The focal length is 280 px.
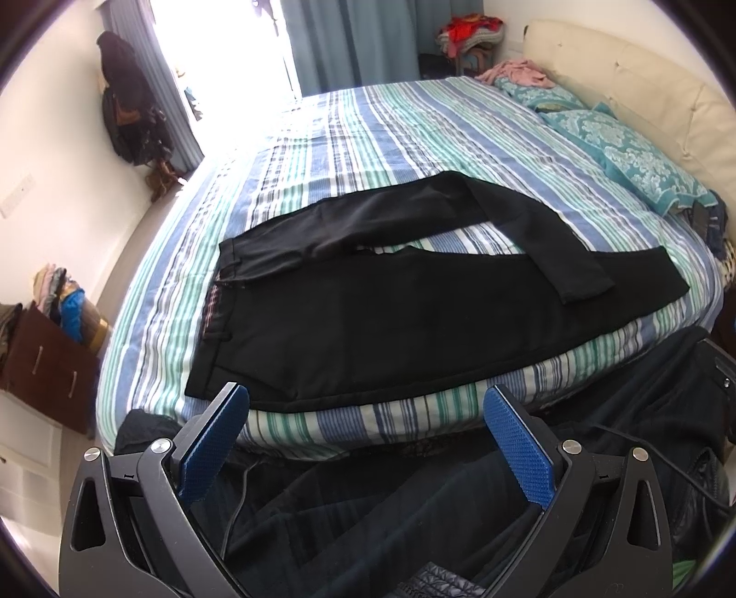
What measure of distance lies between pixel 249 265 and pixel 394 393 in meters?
0.335

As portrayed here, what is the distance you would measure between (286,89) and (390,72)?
1105 millimetres

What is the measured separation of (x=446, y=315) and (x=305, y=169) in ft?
1.953

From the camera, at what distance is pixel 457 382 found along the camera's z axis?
310 mm

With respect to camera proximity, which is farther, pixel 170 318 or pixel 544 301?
pixel 170 318

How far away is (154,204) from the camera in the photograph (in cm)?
196.2

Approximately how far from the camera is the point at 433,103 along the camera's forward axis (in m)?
1.026

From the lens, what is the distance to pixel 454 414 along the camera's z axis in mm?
315

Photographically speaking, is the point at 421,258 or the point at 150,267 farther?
the point at 150,267

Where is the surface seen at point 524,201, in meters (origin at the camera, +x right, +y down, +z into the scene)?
(0.322, -0.208, 0.483)

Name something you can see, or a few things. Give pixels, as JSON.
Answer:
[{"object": "brown dresser", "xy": [42, 373]}]

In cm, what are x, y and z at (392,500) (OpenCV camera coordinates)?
(2.5, 18.5, 22.2)

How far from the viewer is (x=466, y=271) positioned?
0.397 metres

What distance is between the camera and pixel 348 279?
411mm

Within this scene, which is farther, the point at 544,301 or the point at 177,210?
the point at 177,210

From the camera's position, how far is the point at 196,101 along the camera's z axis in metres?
2.120

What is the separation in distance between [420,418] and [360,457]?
0.090m

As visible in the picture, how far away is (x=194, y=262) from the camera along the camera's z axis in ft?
1.777
